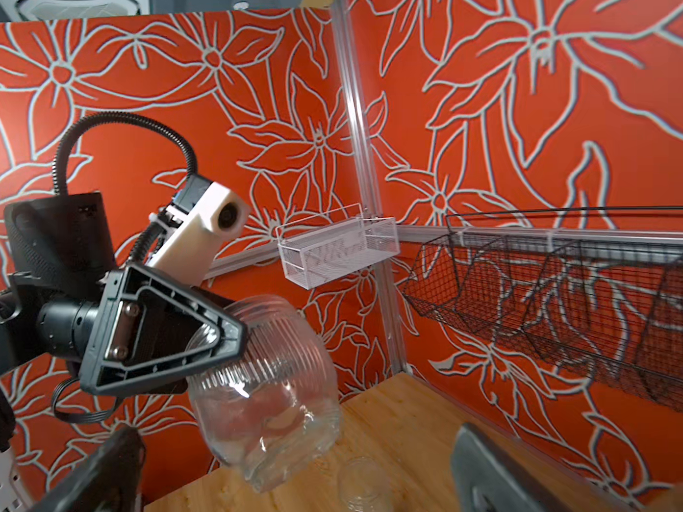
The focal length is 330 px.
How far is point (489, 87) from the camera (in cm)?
54.1
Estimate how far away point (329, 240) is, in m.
0.72
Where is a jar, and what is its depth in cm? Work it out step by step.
Position in the image: (266, 407)
Endpoints: (202, 432), (323, 345)
Size in the image = sqrt((323 - 202)^2 + (432 - 345)^2) = 149 px
Real size ≈ 7.8 cm
Depth = focal length * real size / size in the image = 330 * 7.8 / 149 = 17.3 cm
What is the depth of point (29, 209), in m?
0.24
